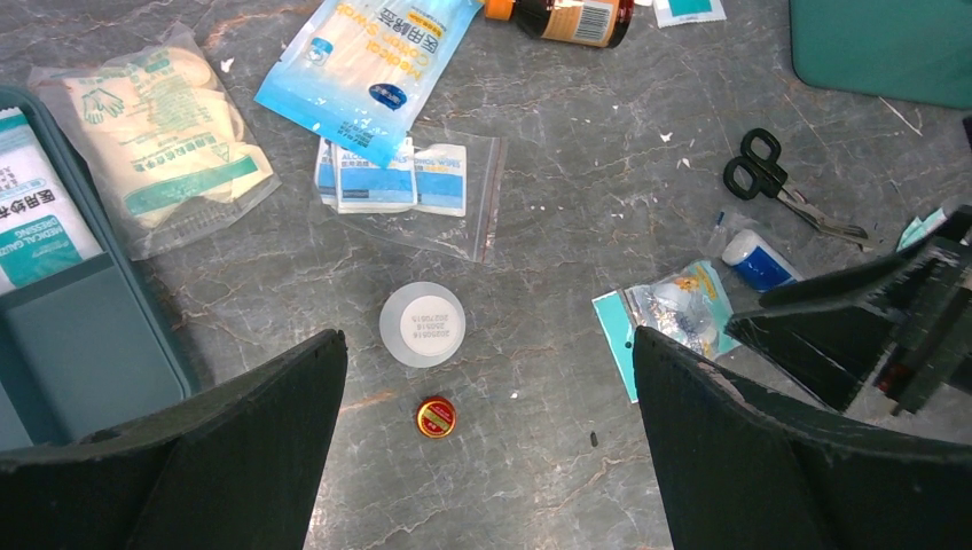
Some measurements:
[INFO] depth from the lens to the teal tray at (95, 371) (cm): 28.5
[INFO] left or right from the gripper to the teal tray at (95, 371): left
